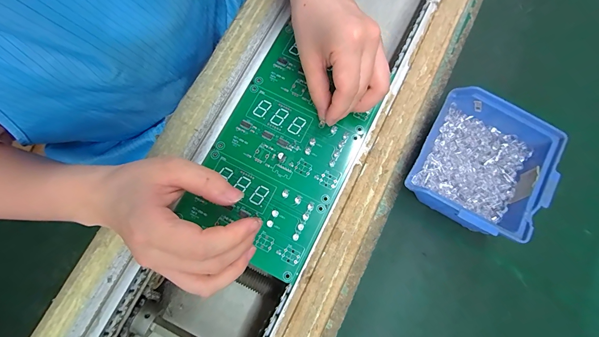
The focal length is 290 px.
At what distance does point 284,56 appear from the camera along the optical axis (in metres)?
0.30

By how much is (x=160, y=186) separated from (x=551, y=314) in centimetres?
33.5

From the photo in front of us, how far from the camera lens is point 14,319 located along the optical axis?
34.61 inches

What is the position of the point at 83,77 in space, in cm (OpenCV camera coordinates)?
(-15.8, -6.6, 21.4)

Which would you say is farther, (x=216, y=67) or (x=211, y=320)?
(x=211, y=320)

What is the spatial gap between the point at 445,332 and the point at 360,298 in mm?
77

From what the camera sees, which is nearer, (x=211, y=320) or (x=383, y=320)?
(x=383, y=320)

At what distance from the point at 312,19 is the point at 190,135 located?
0.488 feet

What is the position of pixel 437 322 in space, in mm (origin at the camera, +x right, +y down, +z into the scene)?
(118, 131, 250)

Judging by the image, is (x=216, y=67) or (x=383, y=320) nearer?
(x=383, y=320)

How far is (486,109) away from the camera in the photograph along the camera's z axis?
250mm

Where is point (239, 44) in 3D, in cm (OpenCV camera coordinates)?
(-6.0, -12.4, 29.4)

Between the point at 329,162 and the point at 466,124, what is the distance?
127 millimetres

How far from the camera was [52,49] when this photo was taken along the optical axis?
0.19 m

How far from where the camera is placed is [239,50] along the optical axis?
293 millimetres

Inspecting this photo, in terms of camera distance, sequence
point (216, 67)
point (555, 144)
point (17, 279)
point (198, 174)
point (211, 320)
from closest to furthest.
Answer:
point (198, 174)
point (555, 144)
point (216, 67)
point (211, 320)
point (17, 279)

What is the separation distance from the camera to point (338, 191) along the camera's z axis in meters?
0.28

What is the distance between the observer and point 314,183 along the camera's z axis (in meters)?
0.28

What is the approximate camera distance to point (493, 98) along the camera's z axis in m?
0.24

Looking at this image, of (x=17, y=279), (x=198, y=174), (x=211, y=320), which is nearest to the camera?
(x=198, y=174)

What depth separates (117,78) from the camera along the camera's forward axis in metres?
0.23

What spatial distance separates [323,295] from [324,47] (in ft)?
0.67

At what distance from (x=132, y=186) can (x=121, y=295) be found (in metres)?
0.12
